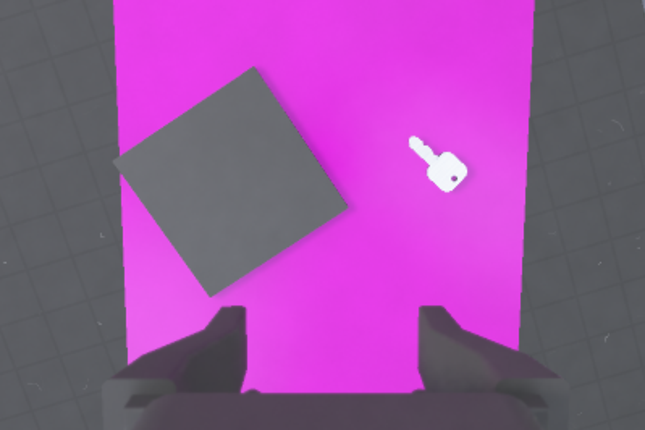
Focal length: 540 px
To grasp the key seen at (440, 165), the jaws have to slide right.
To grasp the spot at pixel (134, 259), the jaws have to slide left.
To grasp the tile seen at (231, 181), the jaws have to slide left.
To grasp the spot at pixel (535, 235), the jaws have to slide right.
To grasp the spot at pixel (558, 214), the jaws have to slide right.
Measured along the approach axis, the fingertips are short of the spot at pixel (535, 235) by 17 cm.
